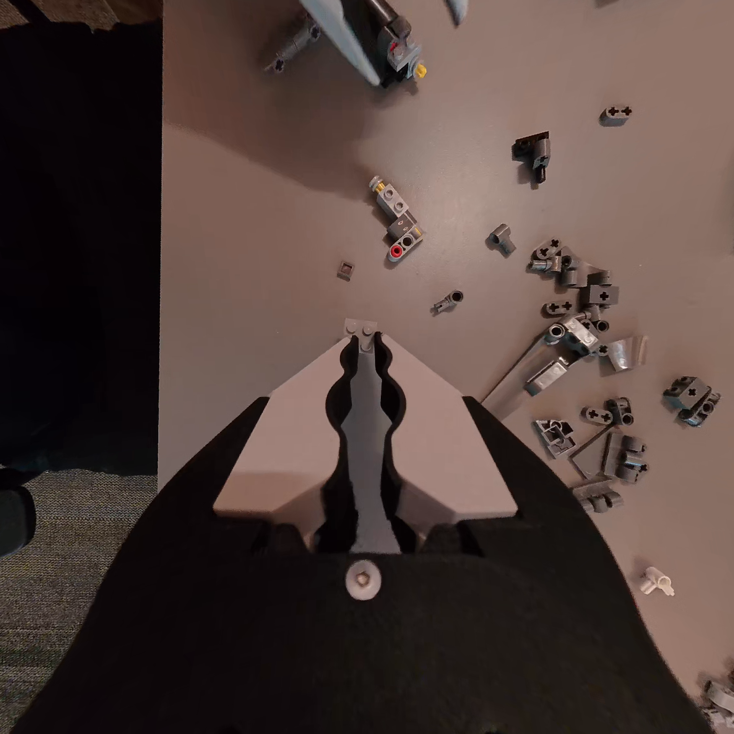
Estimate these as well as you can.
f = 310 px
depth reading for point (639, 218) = 6.9 inches
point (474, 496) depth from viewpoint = 2.6 inches
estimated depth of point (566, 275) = 6.6 inches
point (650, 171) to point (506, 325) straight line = 4.7 inches
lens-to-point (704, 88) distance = 6.8 inches
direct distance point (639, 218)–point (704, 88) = 3.1 inches
